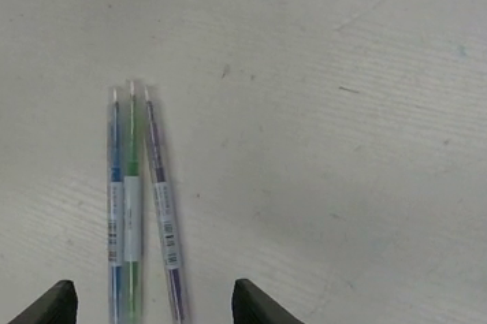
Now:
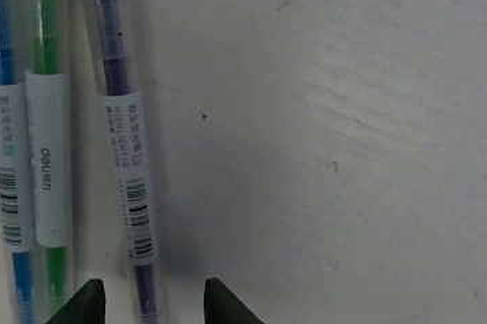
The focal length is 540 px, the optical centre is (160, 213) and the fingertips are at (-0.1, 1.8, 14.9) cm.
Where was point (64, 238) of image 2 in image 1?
[137, 256]
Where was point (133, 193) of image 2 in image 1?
[166, 228]
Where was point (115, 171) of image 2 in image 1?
[159, 218]
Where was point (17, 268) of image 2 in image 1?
[114, 275]
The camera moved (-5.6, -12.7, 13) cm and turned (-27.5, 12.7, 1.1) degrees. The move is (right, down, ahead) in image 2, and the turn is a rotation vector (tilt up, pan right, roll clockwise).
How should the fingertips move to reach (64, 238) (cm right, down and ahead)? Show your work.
Same point in image 1: (137, 256)
Lens distortion: small
With the camera's turn undone = (137, 256) rotated by (27.5, -12.7, -1.1) degrees = (2, -19)
Disparity in y = -19 - 238 = -257 px
Pixels from centre = -19 - 213 = -232 px
Depth = (focal length · move down - pixels from centre · move ahead) / disparity = (540 · (-12.7) - (-232) · 13) / (-257) = (-6858 - (-3016)) / (-257) = -3842 / (-257) = 14.9 cm
Right of the camera = (x - centre x) · depth / focal length = (64 - 160) · 14.9 / 540 = -2.6 cm
Down from the camera = (y - centre y) · depth / focal length = (238 - 213) · 14.9 / 540 = 0.7 cm
Offset = (right, down, depth) - fingertips = (-2.6, 0.7, 14.9) - (-0.1, 1.8, 14.9) = (-2.5, -1.1, 0.0) cm
Is that point where the fingertips would close? maybe
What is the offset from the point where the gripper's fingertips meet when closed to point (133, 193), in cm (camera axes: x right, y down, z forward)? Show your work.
Same point in image 1: (166, 228)
Lens distortion: small
With the camera's turn undone = (166, 228) rotated by (27.5, -12.7, -1.1) degrees = (33, -52)
Disparity in y = -52 - 193 = -245 px
Pixels from centre = -52 - 213 = -265 px
Depth = (focal length · move down - pixels from centre · move ahead) / disparity = (540 · (-12.7) - (-265) · 13) / (-245) = (-6858 - (-3445)) / (-245) = -3413 / (-245) = 13.9 cm
Right of the camera = (x - centre x) · depth / focal length = (133 - 160) · 13.9 / 540 = -0.7 cm
Down from the camera = (y - centre y) · depth / focal length = (193 - 213) · 13.9 / 540 = -0.5 cm
Offset = (right, down, depth) - fingertips = (-0.7, -0.5, 13.9) - (-0.1, 1.8, 14.9) = (-0.6, -2.3, -1.0) cm
Is that point where the fingertips would close? no
